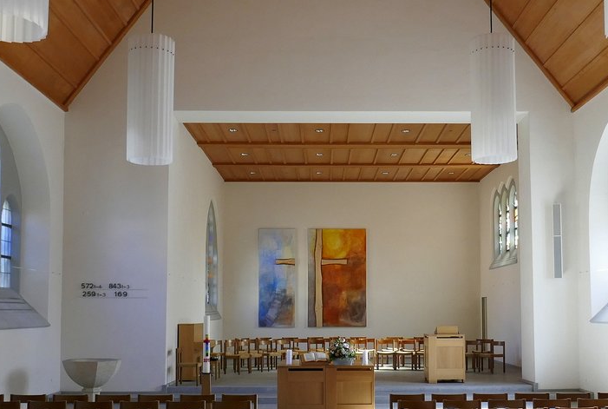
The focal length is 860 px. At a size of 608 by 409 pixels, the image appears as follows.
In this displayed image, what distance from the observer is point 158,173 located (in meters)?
14.6

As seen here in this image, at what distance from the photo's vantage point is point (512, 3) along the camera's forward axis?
44.9ft

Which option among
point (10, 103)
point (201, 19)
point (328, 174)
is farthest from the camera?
point (328, 174)

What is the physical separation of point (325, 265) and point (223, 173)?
387 centimetres

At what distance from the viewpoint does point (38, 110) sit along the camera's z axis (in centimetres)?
1341

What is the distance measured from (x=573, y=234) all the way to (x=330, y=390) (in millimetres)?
5413

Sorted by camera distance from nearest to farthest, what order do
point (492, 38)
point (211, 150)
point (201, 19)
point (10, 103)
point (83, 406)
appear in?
point (83, 406), point (492, 38), point (10, 103), point (201, 19), point (211, 150)

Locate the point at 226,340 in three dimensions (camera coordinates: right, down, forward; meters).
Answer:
(-1.75, 3.10, 19.85)

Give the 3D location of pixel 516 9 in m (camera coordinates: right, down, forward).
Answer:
(3.41, -3.12, 13.73)

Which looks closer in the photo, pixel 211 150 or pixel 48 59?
pixel 48 59

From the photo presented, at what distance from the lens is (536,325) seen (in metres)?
14.3

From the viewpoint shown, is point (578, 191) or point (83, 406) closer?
point (83, 406)

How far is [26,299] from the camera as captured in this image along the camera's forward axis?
1377cm

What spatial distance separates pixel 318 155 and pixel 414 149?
2.33m

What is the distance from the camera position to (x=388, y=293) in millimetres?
24157

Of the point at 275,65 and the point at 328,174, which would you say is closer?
the point at 275,65

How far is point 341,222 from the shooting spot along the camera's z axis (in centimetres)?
2433

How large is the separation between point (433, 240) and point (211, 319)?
6.89 meters

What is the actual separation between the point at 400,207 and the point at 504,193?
14.0ft

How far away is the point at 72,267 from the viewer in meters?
14.5

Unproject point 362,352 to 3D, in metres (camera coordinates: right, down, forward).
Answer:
(1.01, 2.56, 14.95)

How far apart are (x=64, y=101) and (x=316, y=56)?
4233 mm

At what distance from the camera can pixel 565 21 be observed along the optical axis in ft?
41.0
